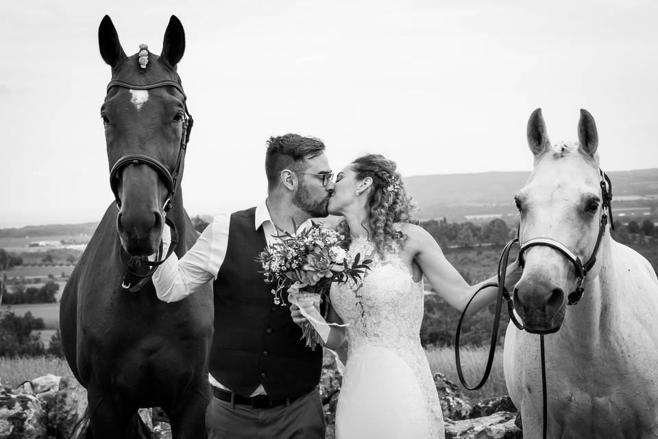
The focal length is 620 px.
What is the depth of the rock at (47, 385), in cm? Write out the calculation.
Opposite edges: (29, 385), (61, 378)
Actual size: about 37.0 cm
Size in the image = sqrt((61 - 29)^2 + (385 - 378)^2) = 33 px
Distance from the camera = focal length * actual size / size in the image = 620 * 37.0 / 33 = 695.2 cm
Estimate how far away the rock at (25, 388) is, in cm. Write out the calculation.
Opposite edges: (15, 389), (33, 389)
Actual size: about 19.7 cm
Size in the image = 33 - 15 = 18 px
Distance from the camera = focal length * actual size / size in the image = 620 * 19.7 / 18 = 678.6 cm
